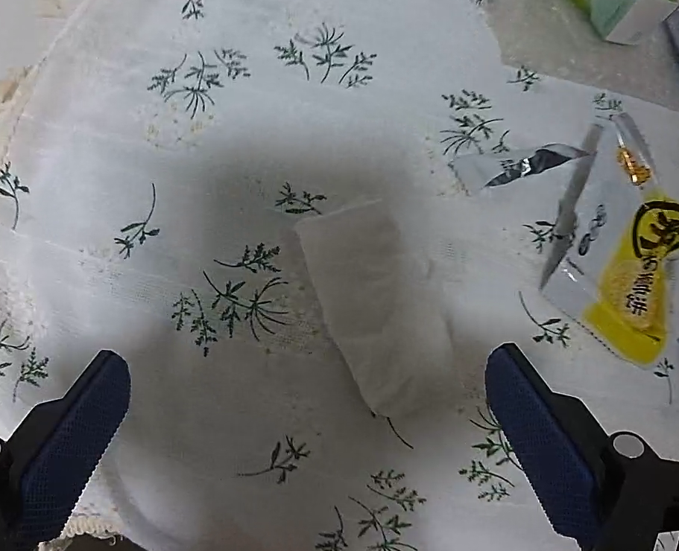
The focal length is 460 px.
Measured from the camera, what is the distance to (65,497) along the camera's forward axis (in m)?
0.07

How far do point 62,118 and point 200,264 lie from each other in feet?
0.32

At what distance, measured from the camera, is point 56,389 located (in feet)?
0.47

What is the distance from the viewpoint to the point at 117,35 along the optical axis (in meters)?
0.18

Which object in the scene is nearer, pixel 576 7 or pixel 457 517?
pixel 457 517

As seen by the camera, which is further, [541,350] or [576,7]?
[576,7]

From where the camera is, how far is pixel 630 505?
5.7 centimetres

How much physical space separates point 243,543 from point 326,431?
0.05 metres

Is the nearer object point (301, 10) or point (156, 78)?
point (156, 78)

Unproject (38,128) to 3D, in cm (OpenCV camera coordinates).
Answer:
(-13.3, -6.3, 16.3)

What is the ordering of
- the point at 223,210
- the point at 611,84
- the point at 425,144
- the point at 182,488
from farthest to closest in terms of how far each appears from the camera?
the point at 611,84, the point at 425,144, the point at 223,210, the point at 182,488

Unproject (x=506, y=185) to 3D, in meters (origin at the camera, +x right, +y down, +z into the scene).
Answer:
(0.075, -0.039, 0.193)

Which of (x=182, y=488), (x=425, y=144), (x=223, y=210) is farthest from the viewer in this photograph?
(x=425, y=144)

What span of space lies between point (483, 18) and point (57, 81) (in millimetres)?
227

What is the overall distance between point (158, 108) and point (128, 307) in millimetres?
87

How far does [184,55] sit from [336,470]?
0.616 ft

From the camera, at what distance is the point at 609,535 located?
52 mm

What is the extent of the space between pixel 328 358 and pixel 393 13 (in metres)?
0.18

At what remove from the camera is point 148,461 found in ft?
0.47

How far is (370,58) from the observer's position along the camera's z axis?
20.0 centimetres

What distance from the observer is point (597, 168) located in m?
0.19

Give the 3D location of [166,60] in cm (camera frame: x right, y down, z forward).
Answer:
(-7.9, -9.9, 18.5)

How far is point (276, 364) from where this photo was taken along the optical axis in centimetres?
16.0
